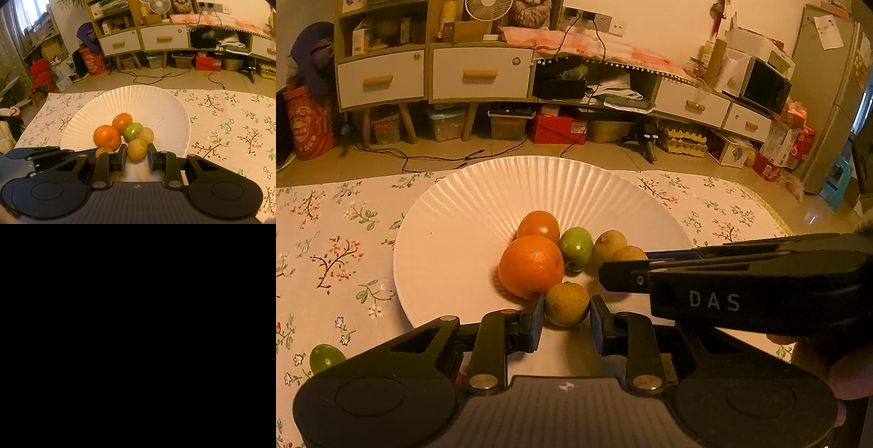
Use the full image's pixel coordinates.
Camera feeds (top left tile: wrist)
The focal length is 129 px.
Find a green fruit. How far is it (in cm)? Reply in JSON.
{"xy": [132, 131], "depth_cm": 19.0}
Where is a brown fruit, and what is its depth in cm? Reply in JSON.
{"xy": [145, 135], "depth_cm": 17.3}
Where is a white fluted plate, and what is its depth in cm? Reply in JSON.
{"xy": [155, 103], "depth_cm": 22.0}
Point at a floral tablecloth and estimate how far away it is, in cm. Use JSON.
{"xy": [232, 124], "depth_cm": 17.3}
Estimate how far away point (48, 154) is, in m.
0.13
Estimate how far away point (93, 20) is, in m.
0.85
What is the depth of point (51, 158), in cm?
12.9
